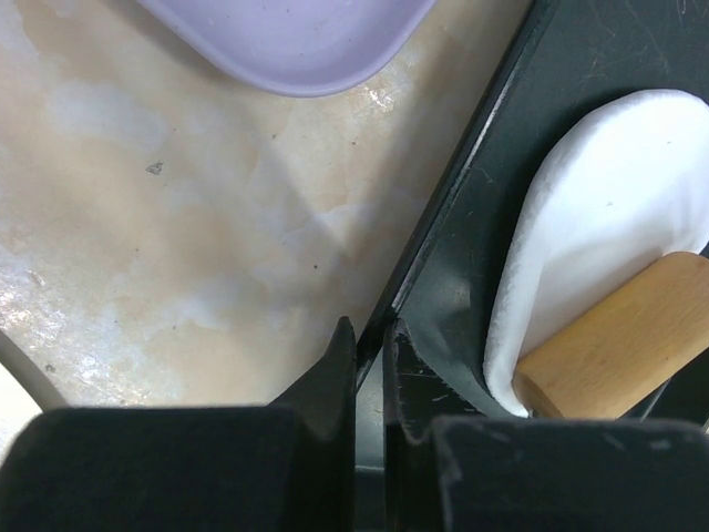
> Roughly how far is the spot at pixel (649, 133) from the spot at pixel (471, 315) in the actual scene? I need it in mm. Number only.
97
> Roughly how far is the spot at pixel (401, 315) from the spot at pixel (616, 113) in the actual scene? I need it in mm. Number only.
106
> Roughly how far is the spot at pixel (380, 21) from the spot at pixel (7, 329) in the actual scene? I need it in mm. Number only.
130
